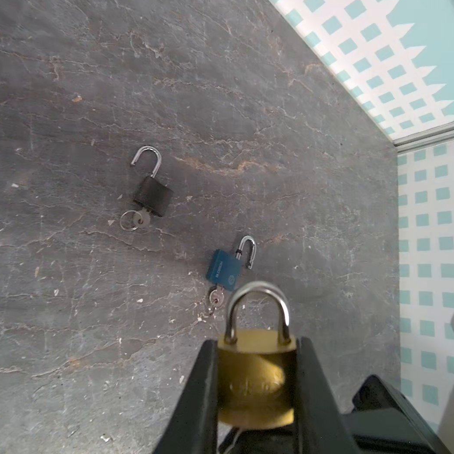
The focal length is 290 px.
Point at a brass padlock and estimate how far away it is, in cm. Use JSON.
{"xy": [256, 374], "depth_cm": 7.9}
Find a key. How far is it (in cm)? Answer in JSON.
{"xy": [216, 299], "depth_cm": 34.1}
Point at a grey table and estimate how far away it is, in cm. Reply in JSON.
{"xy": [9, 165], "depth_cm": 23.2}
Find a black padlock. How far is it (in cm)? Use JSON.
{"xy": [151, 195], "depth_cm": 29.7}
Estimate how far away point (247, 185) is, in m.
0.41
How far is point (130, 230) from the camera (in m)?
0.29
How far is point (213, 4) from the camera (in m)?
0.42
